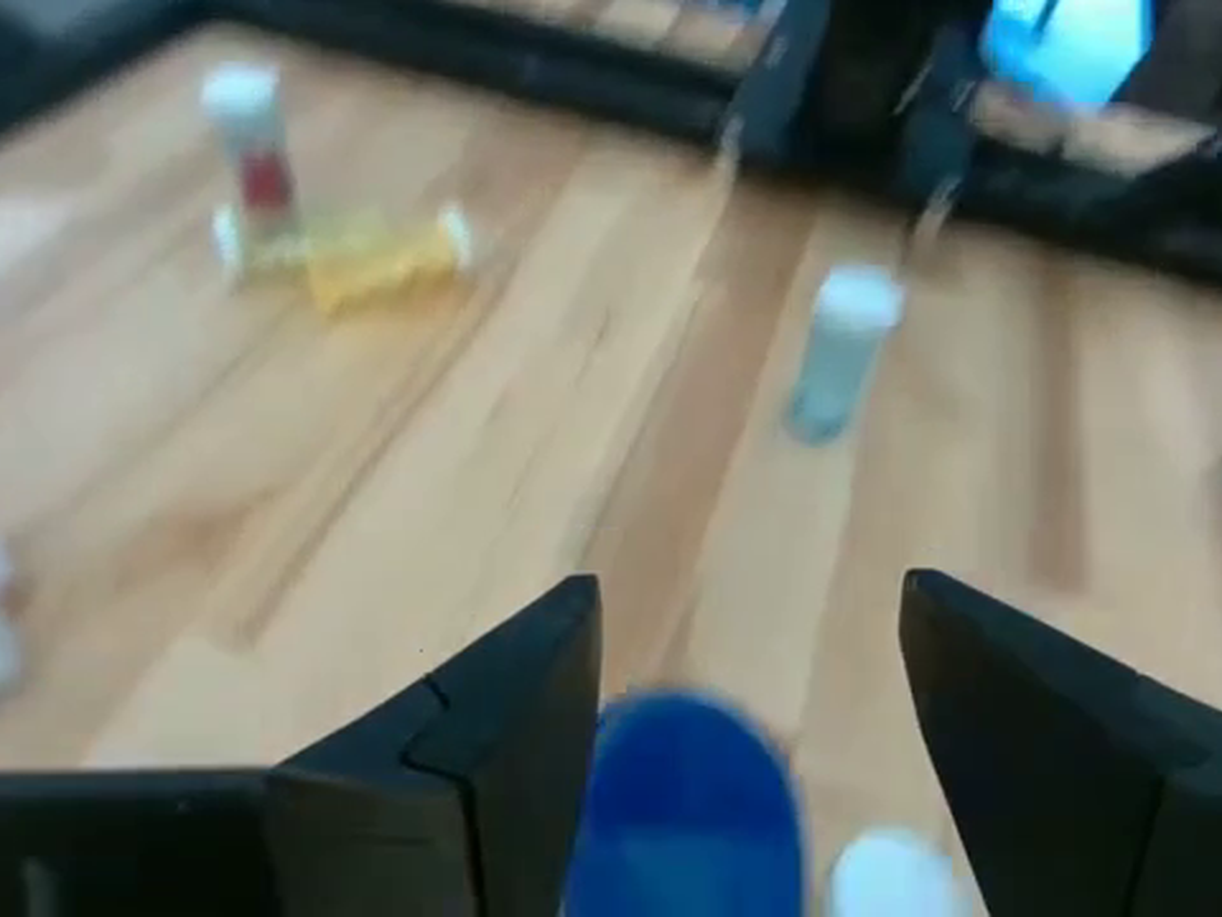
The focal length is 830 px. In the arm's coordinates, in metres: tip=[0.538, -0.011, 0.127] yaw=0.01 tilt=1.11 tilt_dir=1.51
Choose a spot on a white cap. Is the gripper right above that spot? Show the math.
White cap: pixel (856, 304)
Where the gripper would land: (643, 898)
Gap right in the picture ≈ 0.059 m
Gap up in the picture ≈ 0.164 m
Picture right, in the arm's axes = (cos(yaw), sin(yaw)) = (cos(0.01), sin(0.01)) = (1.000, 0.010)
Picture up, in the arm's axes = (-sin(yaw), cos(yaw)) = (-0.010, 1.000)
Move = gap right · picture right + gap up · picture up = 0.059 · (1.000, 0.010) + 0.164 · (-0.010, 1.000) = (0.057, 0.165) m
Goal = tip + move = (0.538, -0.011) + (0.057, 0.165) = (0.595, 0.154) m
Length of the move = √(0.057² + 0.165²) = 0.175 m
Lined up (within 0.02 m)? 0.175 ≥ 0.02, so no
